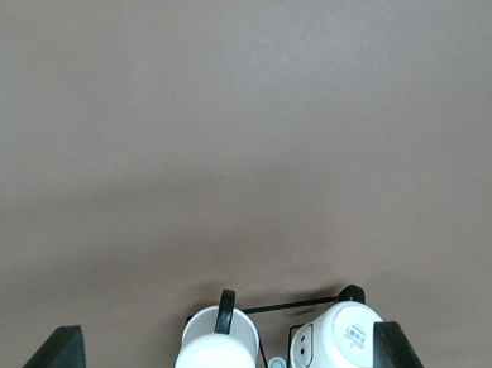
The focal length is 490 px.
Determine if the end effector, advanced 6 inches along its pointing direction, would still be short of the cup @ (215, 366). True or false? -> True.
which direction should the robot hand go, and how much, to face the cup @ (215, 366) straight on
Measure in inches. Roughly is fine. Leave out the unit. Positive means right and up. -> -1, -8
